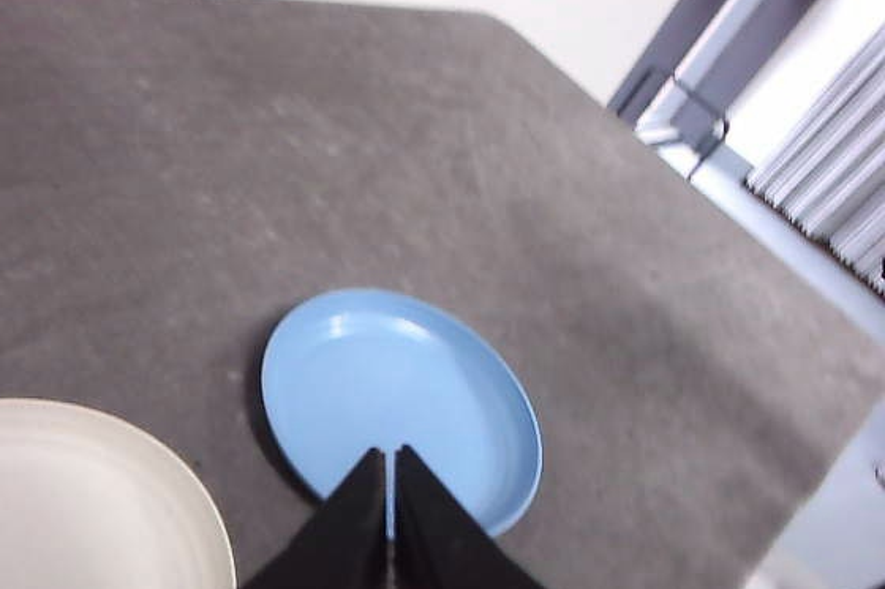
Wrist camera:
From where the picture was taken, the blue plate located at (395, 397) is about 0.506m away.
